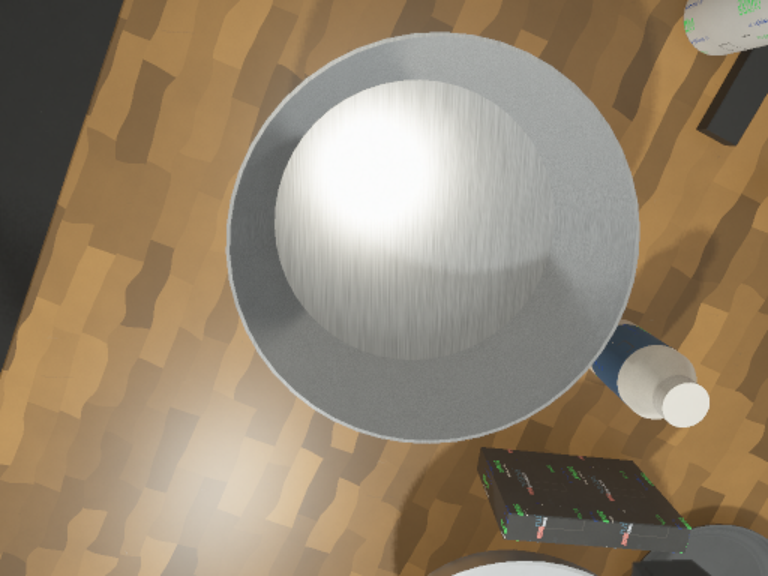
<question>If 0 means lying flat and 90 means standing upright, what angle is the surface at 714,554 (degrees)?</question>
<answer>0</answer>
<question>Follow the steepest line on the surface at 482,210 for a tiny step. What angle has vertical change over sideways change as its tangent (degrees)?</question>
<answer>0</answer>
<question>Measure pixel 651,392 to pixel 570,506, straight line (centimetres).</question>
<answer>10.0</answer>
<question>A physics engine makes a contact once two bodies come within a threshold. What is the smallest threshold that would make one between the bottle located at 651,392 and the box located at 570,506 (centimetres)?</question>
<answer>6.9</answer>
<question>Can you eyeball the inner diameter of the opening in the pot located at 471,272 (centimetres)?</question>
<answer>23.0</answer>
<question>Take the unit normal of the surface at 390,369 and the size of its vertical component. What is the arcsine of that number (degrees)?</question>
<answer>12</answer>
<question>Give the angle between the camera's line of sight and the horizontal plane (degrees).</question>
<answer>76</answer>
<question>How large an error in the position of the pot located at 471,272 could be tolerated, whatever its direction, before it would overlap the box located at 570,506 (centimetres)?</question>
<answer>7.1</answer>
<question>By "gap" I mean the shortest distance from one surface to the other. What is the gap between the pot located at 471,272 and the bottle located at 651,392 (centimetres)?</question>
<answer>4.6</answer>
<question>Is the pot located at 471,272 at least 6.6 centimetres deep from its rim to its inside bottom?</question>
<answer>yes</answer>
